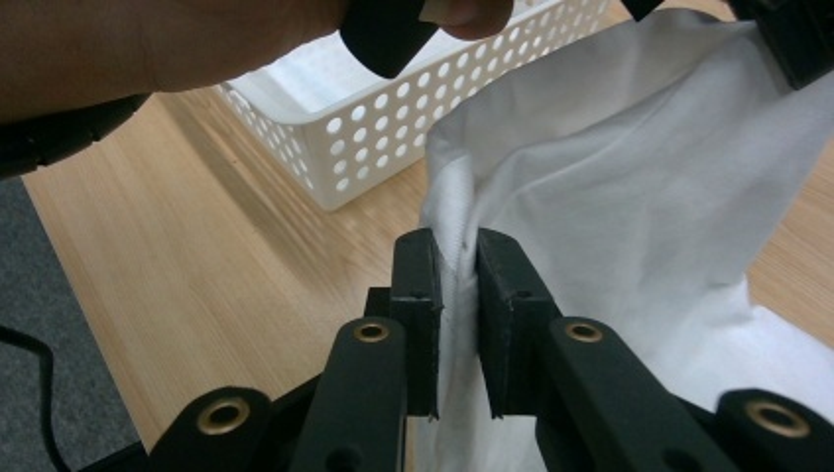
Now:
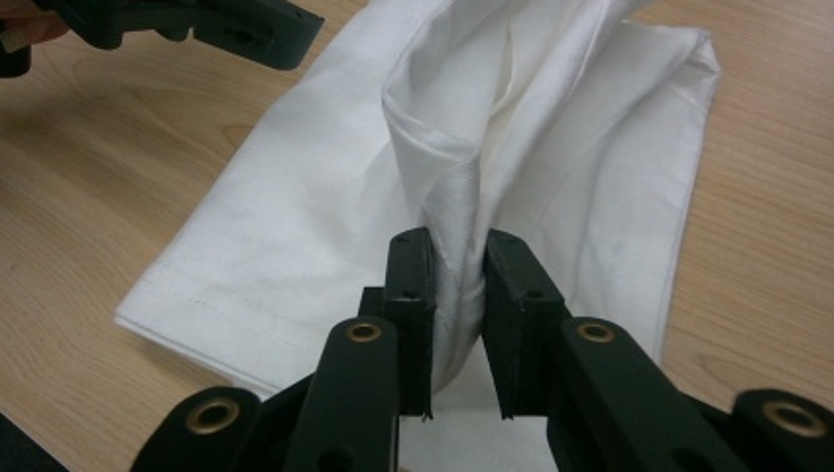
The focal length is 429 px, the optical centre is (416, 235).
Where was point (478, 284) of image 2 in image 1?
moved
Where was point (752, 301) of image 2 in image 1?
out of view
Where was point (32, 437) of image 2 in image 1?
out of view
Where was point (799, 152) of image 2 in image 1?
out of view
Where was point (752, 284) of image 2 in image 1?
out of view
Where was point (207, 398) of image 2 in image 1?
on the gripper
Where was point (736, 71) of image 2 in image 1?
out of view
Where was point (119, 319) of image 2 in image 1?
out of view
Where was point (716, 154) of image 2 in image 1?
out of view
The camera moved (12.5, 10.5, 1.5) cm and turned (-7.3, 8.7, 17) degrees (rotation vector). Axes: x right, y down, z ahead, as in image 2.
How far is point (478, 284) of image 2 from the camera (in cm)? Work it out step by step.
In image 1: it moved, so can't triangulate
Depth ≈ 9.6 cm
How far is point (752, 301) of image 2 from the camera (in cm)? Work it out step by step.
In image 1: out of view, so can't triangulate
Depth ≈ 15.8 cm
